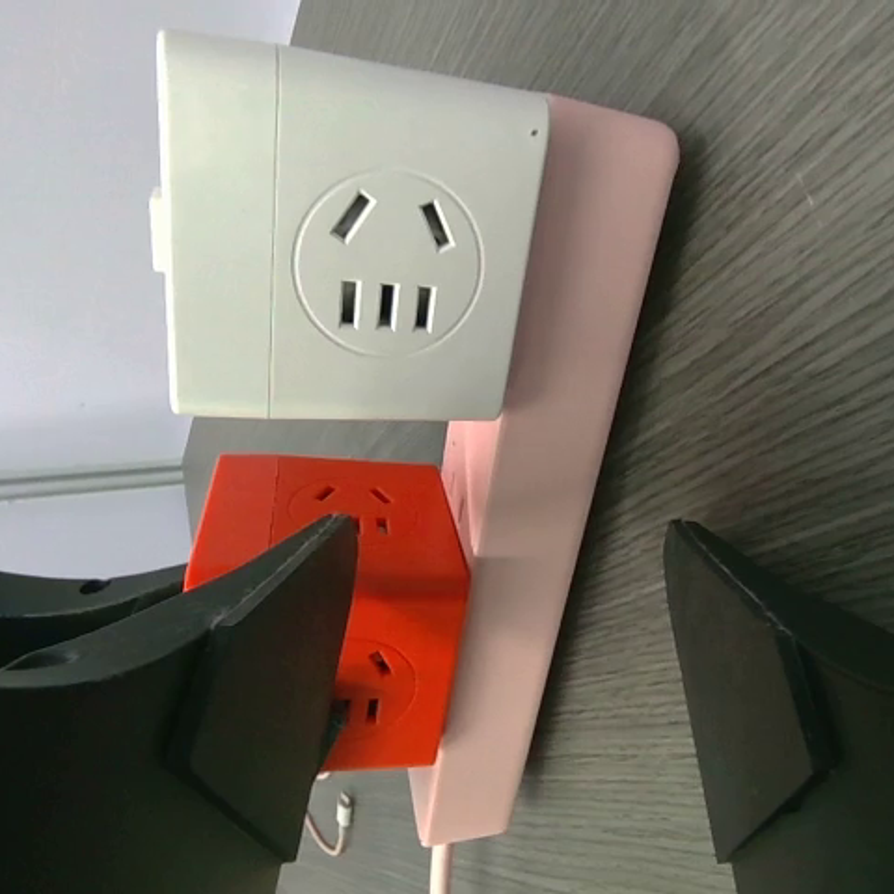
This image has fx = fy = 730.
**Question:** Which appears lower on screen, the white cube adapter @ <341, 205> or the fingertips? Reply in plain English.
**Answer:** The fingertips are lower in the image.

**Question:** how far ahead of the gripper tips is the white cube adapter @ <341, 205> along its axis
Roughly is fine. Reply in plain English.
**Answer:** Something like 1 centimeter.

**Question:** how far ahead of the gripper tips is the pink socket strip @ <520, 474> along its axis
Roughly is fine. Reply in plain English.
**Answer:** Something like 1 centimeter.

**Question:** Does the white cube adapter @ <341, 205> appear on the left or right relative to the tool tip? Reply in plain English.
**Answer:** I'm going with left.

